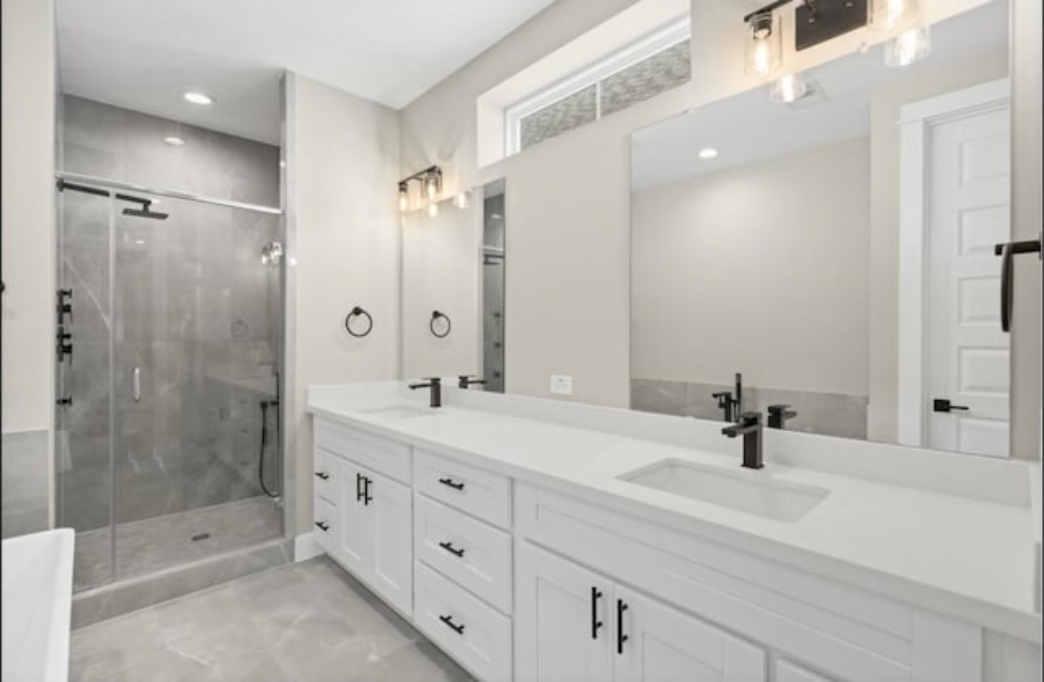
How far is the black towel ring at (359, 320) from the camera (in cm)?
310.0
